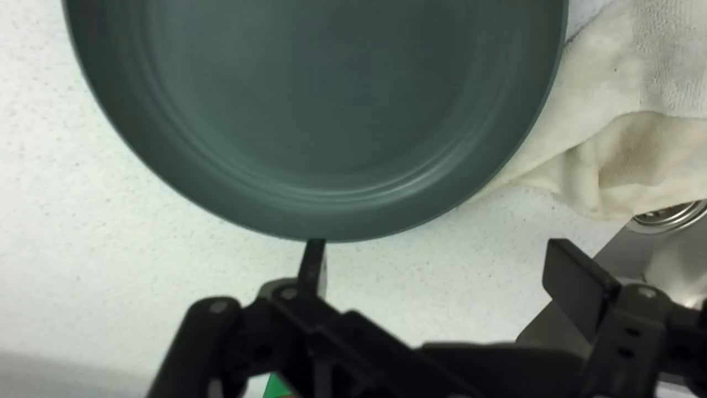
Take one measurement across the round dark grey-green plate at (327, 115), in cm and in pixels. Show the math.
Real size: about 24.9 cm
Opposite edges: (111, 120), (534, 120)
Size in the image = 534 - 111 = 423 px
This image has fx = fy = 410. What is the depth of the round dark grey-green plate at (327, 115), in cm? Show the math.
Distance from the camera = focal length * real size / size in the image = 410 * 24.9 / 423 = 24.1 cm
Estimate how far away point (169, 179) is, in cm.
26.7
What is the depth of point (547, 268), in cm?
15.9
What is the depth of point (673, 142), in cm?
28.1
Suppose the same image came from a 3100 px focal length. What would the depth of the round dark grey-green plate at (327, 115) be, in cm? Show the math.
Distance from the camera = focal length * real size / size in the image = 3100 * 24.9 / 423 = 182.5 cm
